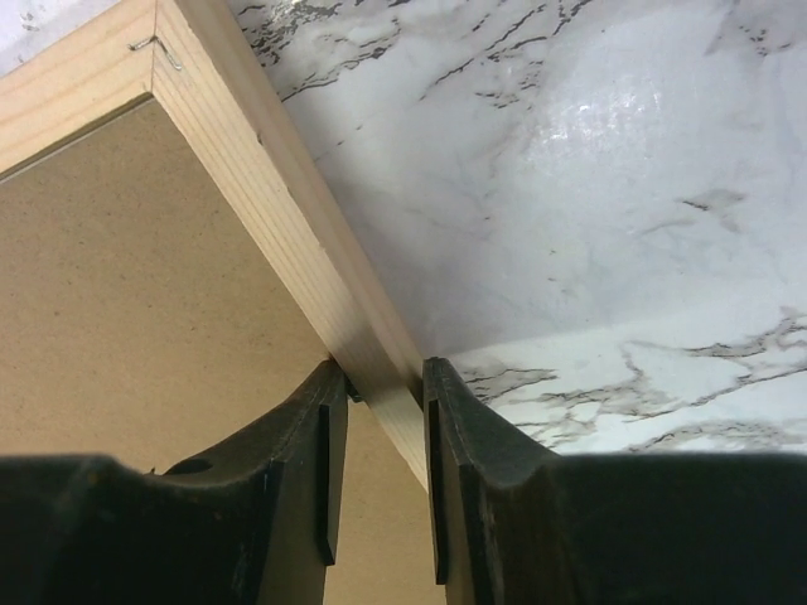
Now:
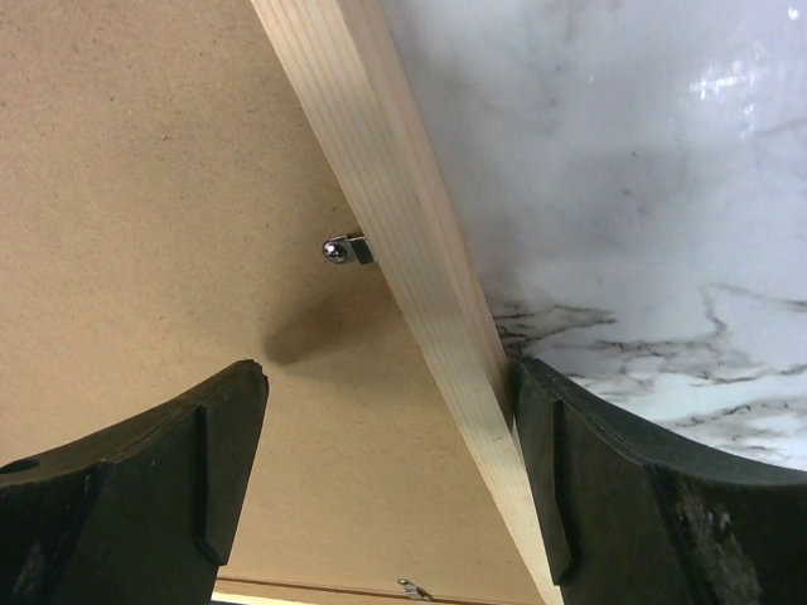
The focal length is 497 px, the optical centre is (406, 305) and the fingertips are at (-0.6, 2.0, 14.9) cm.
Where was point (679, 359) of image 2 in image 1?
[611, 402]
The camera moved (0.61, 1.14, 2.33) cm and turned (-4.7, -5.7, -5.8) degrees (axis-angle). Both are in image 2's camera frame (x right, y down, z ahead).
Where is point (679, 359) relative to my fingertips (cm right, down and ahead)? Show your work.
Match in image 1: (611, 402)
Lens distortion: small
Without the rotation = (611, 402) rotated by (4.7, 5.7, 5.8) degrees = (659, 387)
Shift in y = 387 − 359 = 28 px
Pixels from centre = 387 − 305 = 82 px
Depth = (focal length × move down − pixels from centre × move ahead) / shift = (497 × 1.14 − 82 × 2.33) / 28 = (566.58 − 191.06) / 28 = 375.52 / 28 = 13.4 cm
Right of the camera = (x − centre x) × depth / focal length = (679 − 406) × 13.4 / 497 = 7.4 cm
Down from the camera = (y − centre y) × depth / focal length = (359 − 305) × 13.4 / 497 = 1.5 cm
Offset = (right, down, depth) − fingertips = (7.4, 1.5, 13.4) − (-0.6, 2.0, 14.9) = (8.0, -0.5, -1.5) cm
Would closing now pinch that exact spot? no
